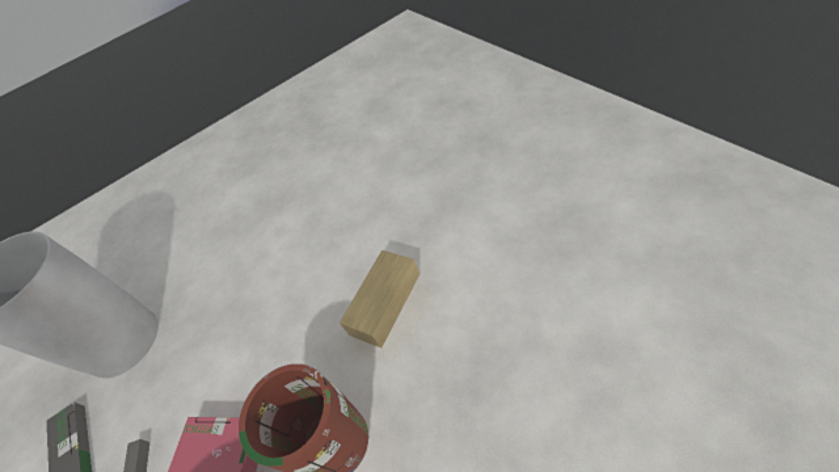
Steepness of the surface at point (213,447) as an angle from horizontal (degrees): 0 degrees
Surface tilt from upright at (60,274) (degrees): 1 degree
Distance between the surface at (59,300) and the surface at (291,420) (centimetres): 19.9 cm
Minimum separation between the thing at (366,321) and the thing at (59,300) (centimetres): 19.5 cm
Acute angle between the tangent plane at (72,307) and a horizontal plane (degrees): 89 degrees
